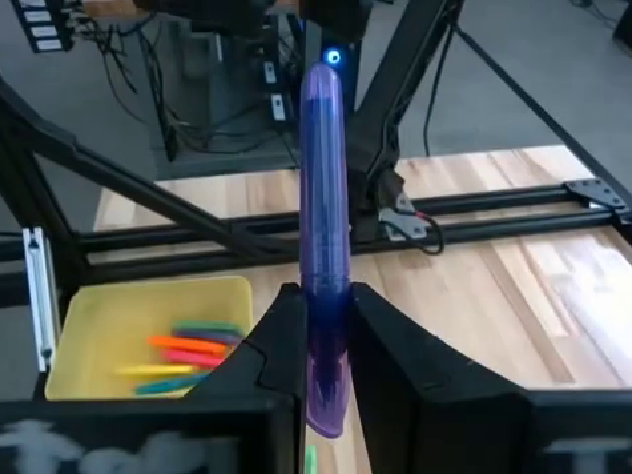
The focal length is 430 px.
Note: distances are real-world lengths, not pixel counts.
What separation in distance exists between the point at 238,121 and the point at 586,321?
5.381 ft

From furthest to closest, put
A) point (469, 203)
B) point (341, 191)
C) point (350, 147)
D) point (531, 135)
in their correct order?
1. point (531, 135)
2. point (469, 203)
3. point (350, 147)
4. point (341, 191)

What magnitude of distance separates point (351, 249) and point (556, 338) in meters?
0.254

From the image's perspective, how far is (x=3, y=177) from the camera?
389mm

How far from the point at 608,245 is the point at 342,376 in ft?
2.072

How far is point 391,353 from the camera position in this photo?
0.073 meters

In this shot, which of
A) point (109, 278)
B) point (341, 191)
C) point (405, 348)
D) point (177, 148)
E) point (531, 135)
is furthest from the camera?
point (531, 135)

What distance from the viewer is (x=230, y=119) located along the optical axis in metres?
1.899

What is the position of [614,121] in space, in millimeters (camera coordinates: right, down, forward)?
(1577, -610, 2363)

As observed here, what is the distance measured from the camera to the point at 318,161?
0.102 metres

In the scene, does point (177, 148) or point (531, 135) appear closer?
point (177, 148)

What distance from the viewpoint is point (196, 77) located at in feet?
7.120

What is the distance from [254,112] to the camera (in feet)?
6.362

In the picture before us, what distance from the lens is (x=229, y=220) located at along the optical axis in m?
0.595

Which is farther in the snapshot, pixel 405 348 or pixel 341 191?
pixel 341 191

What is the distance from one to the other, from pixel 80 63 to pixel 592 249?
2825mm

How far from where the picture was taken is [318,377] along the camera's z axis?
96mm

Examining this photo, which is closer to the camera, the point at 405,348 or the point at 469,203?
the point at 405,348

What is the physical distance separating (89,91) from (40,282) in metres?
2.240

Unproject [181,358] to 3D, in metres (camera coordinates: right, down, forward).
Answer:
(-0.143, 0.130, 0.454)

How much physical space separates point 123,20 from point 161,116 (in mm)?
338

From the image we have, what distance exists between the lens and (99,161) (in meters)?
0.409

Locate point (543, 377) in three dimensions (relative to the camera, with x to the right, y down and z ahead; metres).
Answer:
(0.238, 0.148, 0.467)
